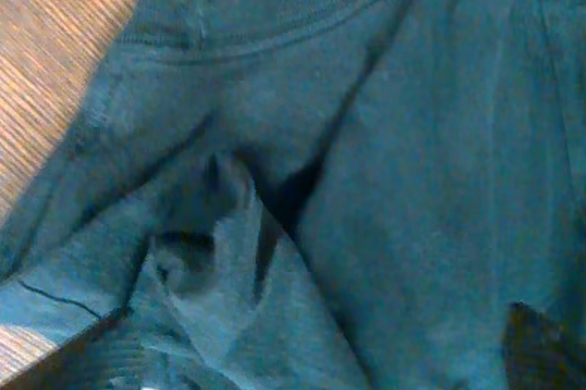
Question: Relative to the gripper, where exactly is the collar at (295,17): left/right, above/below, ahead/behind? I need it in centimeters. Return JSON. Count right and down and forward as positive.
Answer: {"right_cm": -1.1, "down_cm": -3.9, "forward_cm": 12.3}

